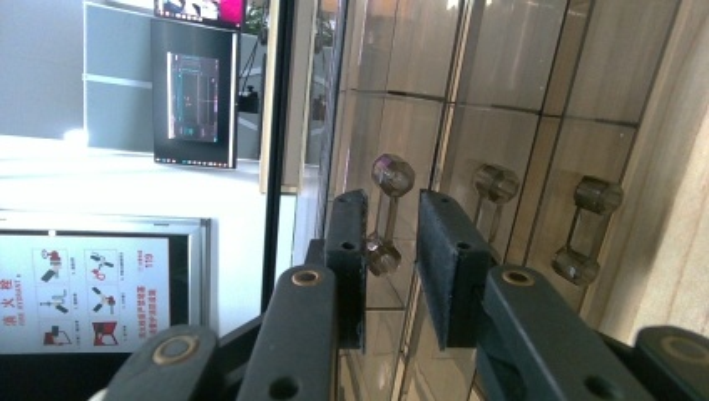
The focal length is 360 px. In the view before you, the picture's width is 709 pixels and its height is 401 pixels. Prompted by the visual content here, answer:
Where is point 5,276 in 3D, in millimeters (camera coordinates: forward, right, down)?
(1310, -1268, 276)

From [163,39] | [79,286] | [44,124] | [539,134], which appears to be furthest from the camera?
[44,124]

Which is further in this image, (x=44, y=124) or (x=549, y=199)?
(x=44, y=124)

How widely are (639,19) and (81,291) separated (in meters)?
1.730

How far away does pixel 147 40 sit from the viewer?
1.719 metres

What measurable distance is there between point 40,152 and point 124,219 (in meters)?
0.702

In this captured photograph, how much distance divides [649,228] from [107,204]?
1560 mm

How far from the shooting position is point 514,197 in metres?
0.101

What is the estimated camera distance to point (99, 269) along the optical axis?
4.419ft

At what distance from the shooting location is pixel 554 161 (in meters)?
0.121

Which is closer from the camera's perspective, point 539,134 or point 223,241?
point 539,134

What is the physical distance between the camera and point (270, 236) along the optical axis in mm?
1121

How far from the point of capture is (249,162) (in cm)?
185.8

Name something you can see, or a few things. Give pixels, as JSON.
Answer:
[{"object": "clear bar handle", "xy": [382, 219]}]

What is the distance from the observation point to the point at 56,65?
5.956 feet

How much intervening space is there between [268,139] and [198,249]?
53.1 cm

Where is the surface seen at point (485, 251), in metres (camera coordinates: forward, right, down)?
(0.075, 0.027, 0.011)

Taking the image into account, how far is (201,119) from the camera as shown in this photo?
5.517 feet
